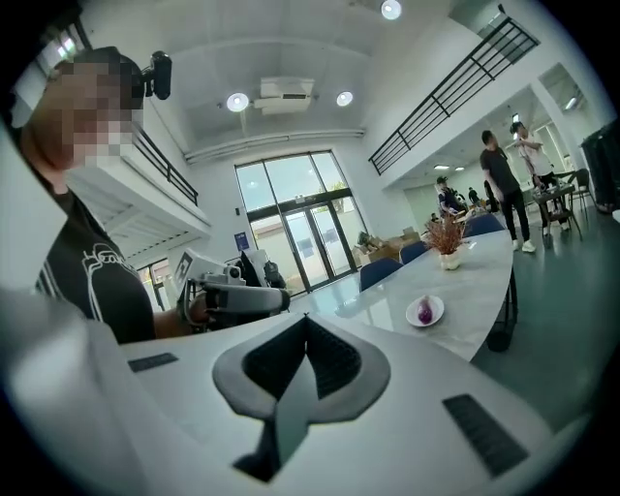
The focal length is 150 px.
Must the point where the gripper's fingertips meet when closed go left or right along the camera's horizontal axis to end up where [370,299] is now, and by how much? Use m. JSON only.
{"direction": "right", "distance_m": 0.321}

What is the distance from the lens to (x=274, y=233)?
4.16 m

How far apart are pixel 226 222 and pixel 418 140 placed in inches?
226.58

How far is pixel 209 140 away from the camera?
137.09 inches

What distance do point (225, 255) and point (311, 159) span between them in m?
4.17

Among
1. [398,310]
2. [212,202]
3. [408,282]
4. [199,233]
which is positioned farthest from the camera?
[212,202]

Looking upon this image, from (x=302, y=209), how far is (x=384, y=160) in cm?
335.9

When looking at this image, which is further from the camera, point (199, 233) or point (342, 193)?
point (342, 193)

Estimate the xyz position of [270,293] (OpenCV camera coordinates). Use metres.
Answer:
(-0.042, 0.054, 0.157)

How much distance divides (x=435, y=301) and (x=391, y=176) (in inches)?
204.17

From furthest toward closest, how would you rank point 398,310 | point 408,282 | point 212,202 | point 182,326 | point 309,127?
point 309,127 → point 212,202 → point 408,282 → point 398,310 → point 182,326

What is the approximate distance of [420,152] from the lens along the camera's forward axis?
306.4 cm

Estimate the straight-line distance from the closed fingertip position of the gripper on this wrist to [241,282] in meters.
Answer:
0.17

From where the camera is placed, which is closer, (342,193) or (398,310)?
(398,310)

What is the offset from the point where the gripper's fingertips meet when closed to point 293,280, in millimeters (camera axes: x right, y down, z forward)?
(-426, 972, 3983)

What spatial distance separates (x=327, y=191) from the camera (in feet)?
15.42

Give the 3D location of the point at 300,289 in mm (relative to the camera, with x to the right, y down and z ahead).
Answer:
(-214, 1284, 4100)

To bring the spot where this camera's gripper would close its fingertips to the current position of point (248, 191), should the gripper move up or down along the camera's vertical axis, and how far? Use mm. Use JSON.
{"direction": "up", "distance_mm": 1652}

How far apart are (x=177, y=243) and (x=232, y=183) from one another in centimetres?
225.3

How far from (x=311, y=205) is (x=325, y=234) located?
1002 mm

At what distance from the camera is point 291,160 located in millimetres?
4580

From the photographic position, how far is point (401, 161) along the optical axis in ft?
12.29

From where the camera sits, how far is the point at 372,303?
63.7cm

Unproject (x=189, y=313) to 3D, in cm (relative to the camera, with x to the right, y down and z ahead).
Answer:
(-15.8, 9.2, 15.3)

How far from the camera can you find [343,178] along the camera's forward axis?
4.92 m

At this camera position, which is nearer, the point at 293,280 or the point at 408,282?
the point at 408,282

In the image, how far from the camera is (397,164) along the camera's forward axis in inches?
153.86
